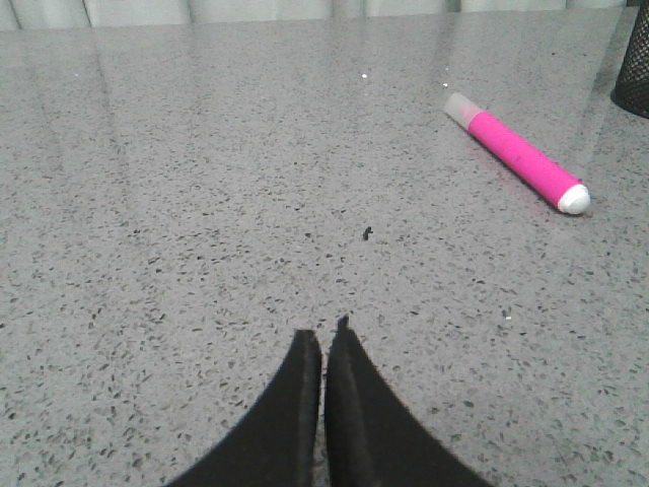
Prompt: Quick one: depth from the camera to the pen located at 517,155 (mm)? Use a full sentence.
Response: In camera coordinates, the pen located at 517,155 has a depth of 271 mm.

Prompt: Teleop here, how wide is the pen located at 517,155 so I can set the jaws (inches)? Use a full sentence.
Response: The real-world width of the pen located at 517,155 is close to 0.6 in.

